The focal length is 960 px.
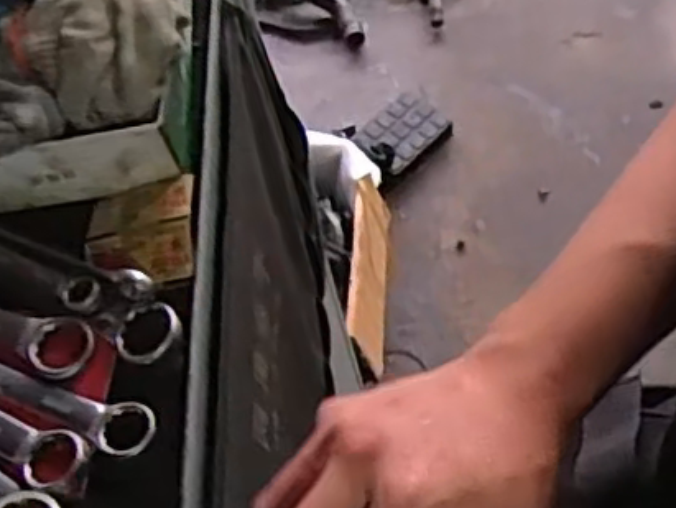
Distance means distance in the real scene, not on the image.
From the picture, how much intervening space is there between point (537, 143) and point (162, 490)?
1397 millimetres

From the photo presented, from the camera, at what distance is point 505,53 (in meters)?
1.852

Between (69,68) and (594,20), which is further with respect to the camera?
(594,20)

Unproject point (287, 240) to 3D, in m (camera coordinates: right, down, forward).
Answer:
(-0.032, -0.008, 0.621)

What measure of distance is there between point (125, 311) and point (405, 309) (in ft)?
3.616

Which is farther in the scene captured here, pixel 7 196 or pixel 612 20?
pixel 612 20

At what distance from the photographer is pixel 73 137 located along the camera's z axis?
524mm

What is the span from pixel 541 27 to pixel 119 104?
1.498 meters

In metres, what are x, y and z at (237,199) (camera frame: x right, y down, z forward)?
(-0.061, -0.033, 0.593)

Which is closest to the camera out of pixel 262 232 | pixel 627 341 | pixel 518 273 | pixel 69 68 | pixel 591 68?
pixel 627 341

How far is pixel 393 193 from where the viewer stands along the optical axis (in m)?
1.680

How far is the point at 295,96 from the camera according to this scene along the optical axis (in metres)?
1.909

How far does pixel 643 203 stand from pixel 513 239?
128.1cm

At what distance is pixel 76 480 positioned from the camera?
0.447 metres

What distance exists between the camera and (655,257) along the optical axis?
0.370 meters

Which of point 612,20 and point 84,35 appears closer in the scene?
point 84,35

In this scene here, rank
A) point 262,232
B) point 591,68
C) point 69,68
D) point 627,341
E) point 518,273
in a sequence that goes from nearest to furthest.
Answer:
point 627,341 < point 69,68 < point 262,232 < point 518,273 < point 591,68

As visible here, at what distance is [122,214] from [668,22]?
5.201 ft

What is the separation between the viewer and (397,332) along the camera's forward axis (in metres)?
1.560

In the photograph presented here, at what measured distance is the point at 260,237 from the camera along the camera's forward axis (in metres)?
0.601

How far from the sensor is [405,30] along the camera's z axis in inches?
75.51

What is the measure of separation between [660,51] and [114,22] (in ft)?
5.021

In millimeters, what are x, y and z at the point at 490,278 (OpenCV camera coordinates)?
(259, 42, 1615)
